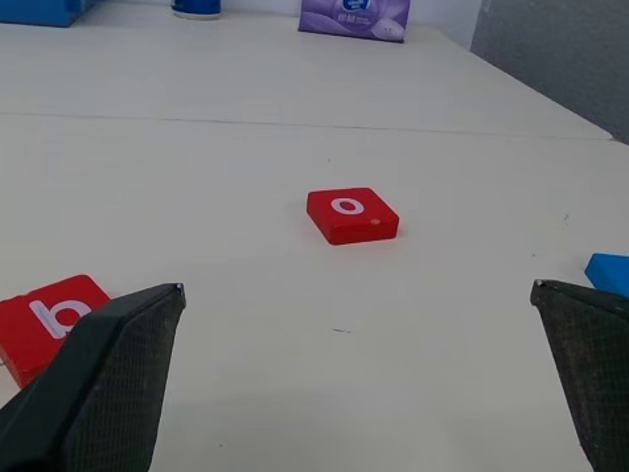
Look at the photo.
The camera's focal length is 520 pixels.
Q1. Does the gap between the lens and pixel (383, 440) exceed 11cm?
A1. yes

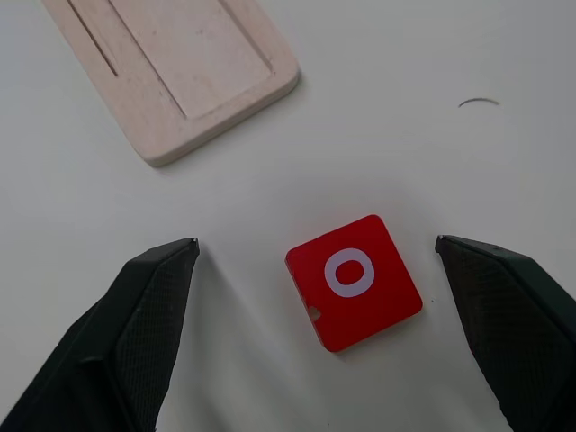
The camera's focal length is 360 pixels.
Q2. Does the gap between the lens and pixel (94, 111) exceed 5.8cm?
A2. yes

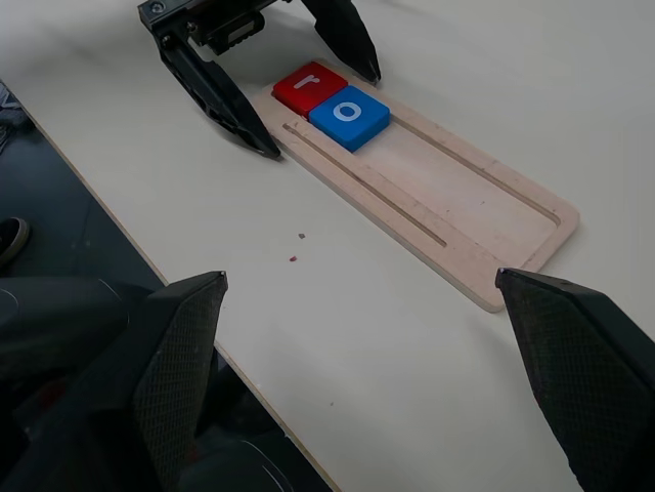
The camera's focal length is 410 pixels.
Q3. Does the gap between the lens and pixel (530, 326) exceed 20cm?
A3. no

